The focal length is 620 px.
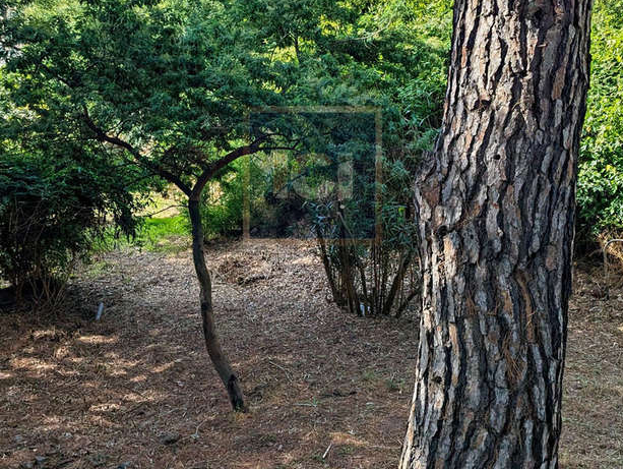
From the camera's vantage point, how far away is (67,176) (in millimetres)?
5367

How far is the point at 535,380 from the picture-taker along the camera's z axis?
1.84 metres

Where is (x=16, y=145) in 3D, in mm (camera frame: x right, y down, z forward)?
(-2612, -791, 5494)

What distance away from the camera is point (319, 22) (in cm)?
516

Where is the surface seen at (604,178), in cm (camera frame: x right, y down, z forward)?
(268, -52, 569)

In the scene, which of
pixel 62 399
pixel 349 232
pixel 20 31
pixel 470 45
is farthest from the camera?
pixel 349 232

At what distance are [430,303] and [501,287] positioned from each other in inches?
8.8

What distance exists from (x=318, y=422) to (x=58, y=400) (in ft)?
5.91

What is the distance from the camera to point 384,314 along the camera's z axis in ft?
18.9

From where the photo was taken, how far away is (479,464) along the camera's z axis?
6.14ft

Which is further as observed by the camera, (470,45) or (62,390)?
(62,390)

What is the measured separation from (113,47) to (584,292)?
15.5ft

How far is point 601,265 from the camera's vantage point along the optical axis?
6.23 metres

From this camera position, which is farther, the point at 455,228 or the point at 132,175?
the point at 132,175

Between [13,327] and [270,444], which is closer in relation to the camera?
[270,444]

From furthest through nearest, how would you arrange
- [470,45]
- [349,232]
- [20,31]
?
[349,232]
[20,31]
[470,45]

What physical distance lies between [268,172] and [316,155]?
9.24ft

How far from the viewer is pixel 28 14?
3.80 meters

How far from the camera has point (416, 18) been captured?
7368 millimetres

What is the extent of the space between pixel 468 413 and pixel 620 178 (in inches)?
176

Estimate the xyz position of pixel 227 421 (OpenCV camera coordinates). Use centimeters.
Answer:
(-54, 118, 411)

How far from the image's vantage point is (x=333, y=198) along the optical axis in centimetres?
525

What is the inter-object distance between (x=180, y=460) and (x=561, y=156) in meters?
2.76
